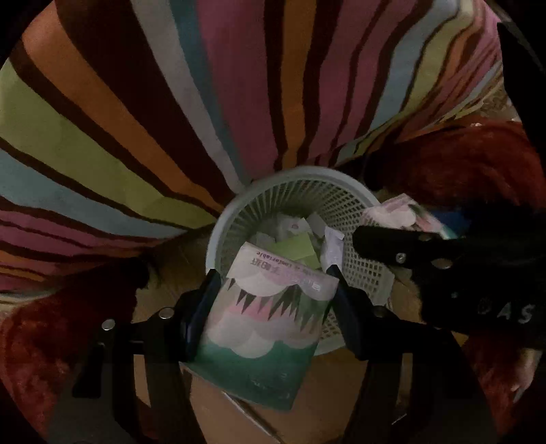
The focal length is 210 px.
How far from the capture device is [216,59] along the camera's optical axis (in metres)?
0.08

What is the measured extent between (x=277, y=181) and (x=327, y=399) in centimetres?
66.3

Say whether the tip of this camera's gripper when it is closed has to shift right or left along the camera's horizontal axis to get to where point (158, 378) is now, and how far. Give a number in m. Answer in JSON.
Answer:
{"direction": "left", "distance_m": 0.033}

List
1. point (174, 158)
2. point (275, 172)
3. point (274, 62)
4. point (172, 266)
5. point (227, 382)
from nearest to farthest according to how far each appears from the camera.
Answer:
point (227, 382) → point (274, 62) → point (174, 158) → point (275, 172) → point (172, 266)

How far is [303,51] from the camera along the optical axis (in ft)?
0.29

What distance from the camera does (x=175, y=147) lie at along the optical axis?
0.12 m

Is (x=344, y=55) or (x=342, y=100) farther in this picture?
(x=342, y=100)

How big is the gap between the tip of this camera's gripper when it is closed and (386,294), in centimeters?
18.9

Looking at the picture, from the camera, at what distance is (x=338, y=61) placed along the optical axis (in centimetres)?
10.3

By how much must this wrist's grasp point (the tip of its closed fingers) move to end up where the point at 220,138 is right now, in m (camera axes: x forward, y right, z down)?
(0.010, -0.038, -0.096)

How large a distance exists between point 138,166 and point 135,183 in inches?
0.89

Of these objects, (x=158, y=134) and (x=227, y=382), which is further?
(x=158, y=134)

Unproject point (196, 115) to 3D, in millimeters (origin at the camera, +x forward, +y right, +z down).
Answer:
(107, -46, -64)

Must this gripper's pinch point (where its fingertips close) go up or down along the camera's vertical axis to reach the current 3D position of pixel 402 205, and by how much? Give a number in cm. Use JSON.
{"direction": "up", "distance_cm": 4.2}

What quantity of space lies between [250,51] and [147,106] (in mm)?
59

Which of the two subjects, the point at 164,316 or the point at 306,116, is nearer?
the point at 164,316

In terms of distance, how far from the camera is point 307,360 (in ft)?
0.24

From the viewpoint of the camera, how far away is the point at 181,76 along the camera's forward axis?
0.249 ft

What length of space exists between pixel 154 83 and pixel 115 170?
0.07 m

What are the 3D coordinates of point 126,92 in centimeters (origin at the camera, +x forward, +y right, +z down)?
(6.6, -7.0, -6.2)

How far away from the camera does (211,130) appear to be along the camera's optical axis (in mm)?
127

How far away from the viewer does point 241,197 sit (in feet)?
0.80

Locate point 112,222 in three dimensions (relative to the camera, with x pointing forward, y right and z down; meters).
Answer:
(0.165, -0.163, 0.000)

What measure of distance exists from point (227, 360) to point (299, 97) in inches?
6.27

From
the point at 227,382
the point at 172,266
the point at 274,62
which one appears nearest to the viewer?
the point at 227,382

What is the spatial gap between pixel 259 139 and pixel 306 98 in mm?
51

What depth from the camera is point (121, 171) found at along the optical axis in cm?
11.5
